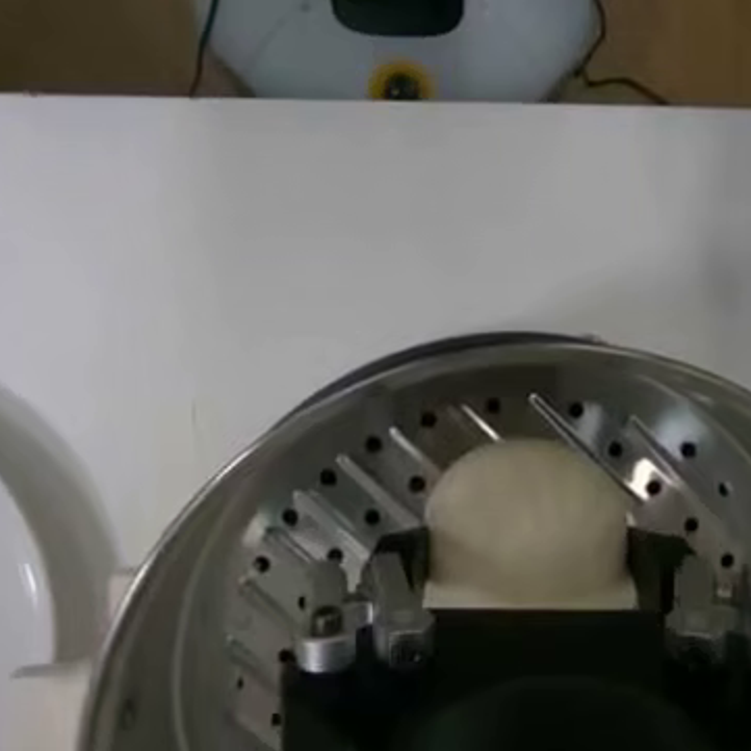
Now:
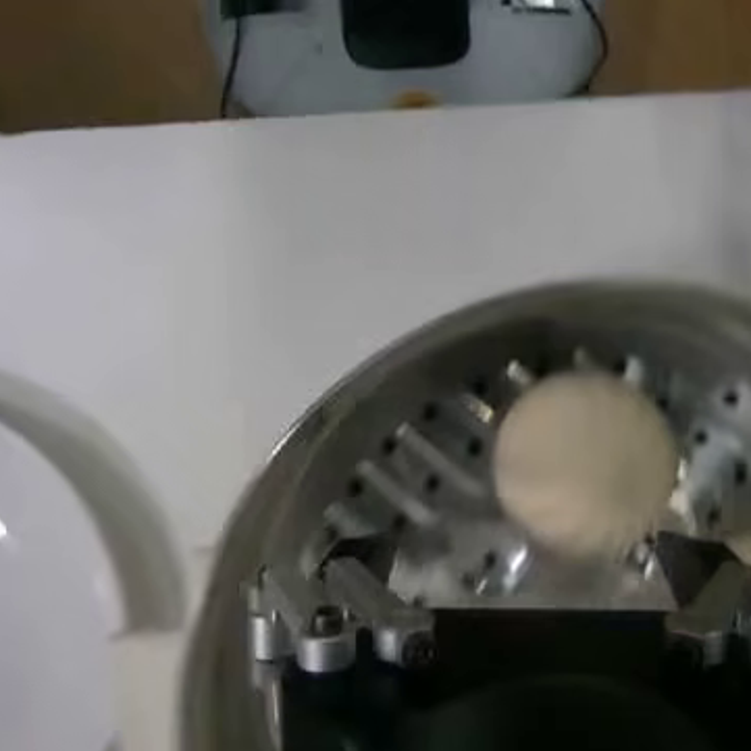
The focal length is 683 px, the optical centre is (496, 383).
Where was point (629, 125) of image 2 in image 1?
[614, 135]
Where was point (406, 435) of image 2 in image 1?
[346, 468]
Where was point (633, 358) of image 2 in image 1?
[591, 405]
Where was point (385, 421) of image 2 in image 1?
[326, 452]
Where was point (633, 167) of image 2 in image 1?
[615, 179]
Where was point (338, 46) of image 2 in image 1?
[324, 5]
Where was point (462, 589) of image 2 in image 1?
hidden
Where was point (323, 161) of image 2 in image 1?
[289, 149]
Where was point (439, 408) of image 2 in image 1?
[384, 441]
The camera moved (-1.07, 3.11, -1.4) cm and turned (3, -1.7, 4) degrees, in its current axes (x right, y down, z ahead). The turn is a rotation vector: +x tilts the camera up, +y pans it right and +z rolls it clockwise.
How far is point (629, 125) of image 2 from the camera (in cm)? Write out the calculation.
Same point in image 1: (614, 135)
Lens distortion: small
With the camera's turn undone = (614, 135) rotated by (-3, 1.7, -4) degrees = (617, 165)
Shift in y = 165 - 125 = 40 px
Pixels from centre = 165 - 383 = -218 px
Depth = (focal length · move down - pixels from centre · move ahead) / shift = (683 · 3.11 - (-218) · (-1.4)) / 40 = (2124.13 - 305.2) / 40 = 1818.93 / 40 = 45.5 cm
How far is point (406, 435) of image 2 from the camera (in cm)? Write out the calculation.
Same point in image 1: (346, 468)
Lens distortion: small
With the camera's turn undone = (346, 468) rotated by (-3, 1.7, -4) degrees = (373, 514)
Shift in y = 514 - 435 = 79 px
Pixels from centre = 514 - 383 = 131 px
Depth = (focal length · move down - pixels from centre · move ahead) / shift = (683 · 3.11 - 131 · (-1.4)) / 79 = (2124.13 - (-183.4)) / 79 = 2307.53 / 79 = 29.2 cm
